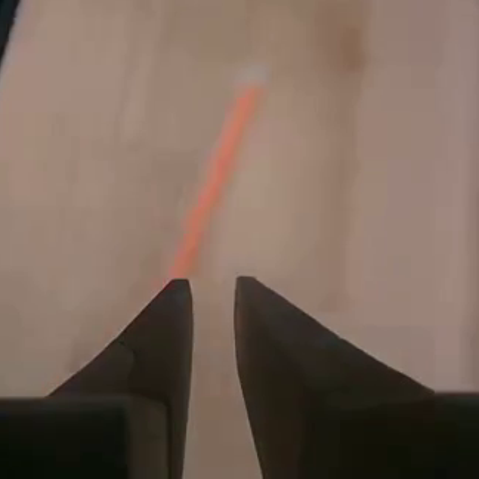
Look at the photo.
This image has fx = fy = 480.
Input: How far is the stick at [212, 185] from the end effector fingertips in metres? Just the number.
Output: 0.082
